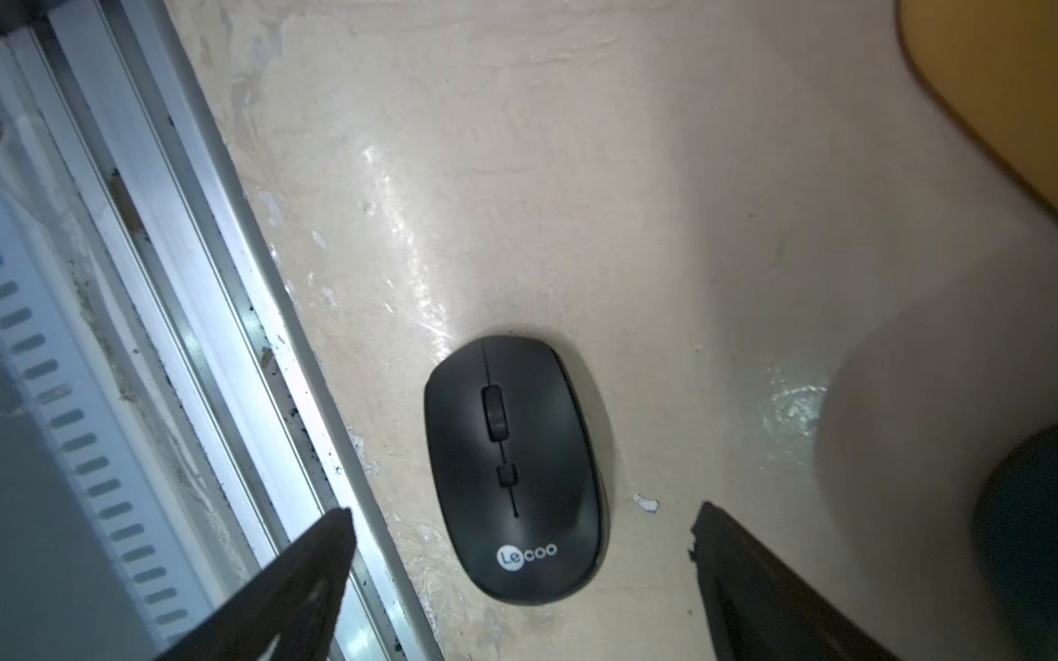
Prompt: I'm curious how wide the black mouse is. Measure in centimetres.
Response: 5.7 cm

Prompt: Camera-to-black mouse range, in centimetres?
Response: 12.7 cm

